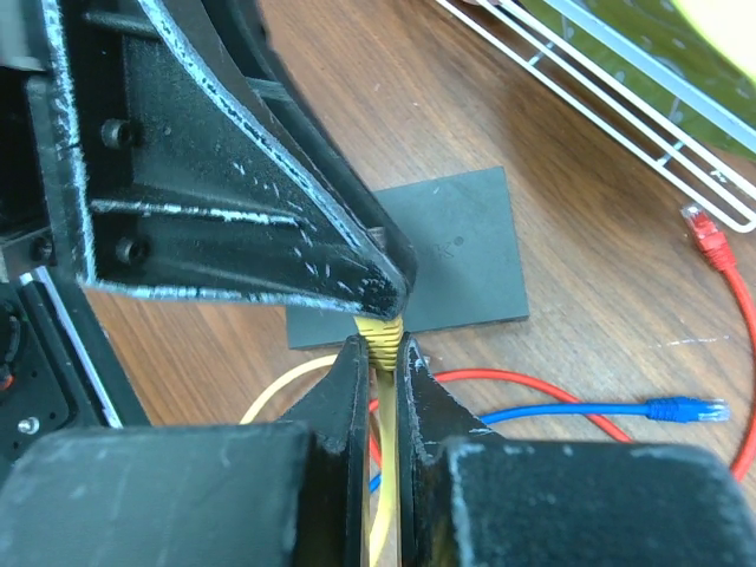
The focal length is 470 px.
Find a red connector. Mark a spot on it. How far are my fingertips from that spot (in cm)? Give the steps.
Where the fingertips would meet: pixel (383, 346), depth ≈ 14.9 cm
Red connector: pixel (712, 242), depth ≈ 27.6 cm
Ahead = object depth - fingertip depth = 27.6 - 14.9 = 12.7 cm
Right of the fingertips ≈ 19.7 cm
Down from the fingertips ≈ -4.7 cm
Distance = sqrt(ahead^2 + right^2 + down^2) = sqrt(12.7^2 + 19.7^2 + (-4.7)^2) = 23.9 cm
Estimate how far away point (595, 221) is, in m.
0.305
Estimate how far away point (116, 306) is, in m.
0.382
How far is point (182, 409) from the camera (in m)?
0.352
